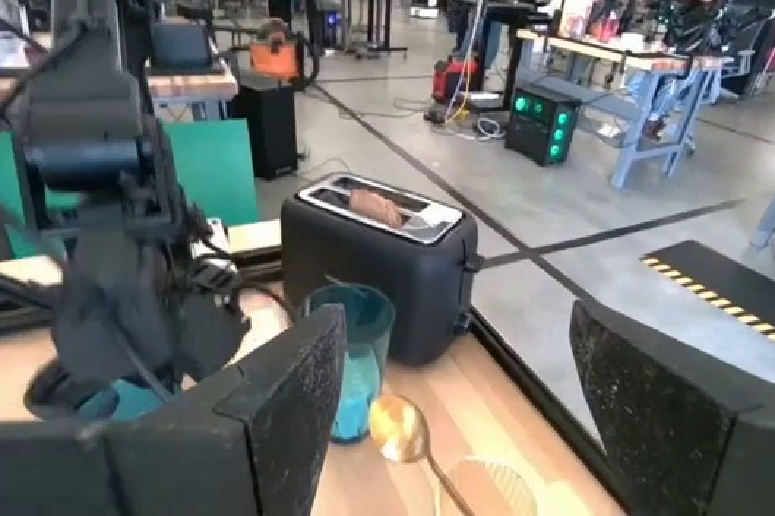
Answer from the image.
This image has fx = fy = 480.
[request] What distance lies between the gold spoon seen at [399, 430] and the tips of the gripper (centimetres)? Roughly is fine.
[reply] 27 centimetres
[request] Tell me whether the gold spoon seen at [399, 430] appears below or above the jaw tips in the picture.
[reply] below
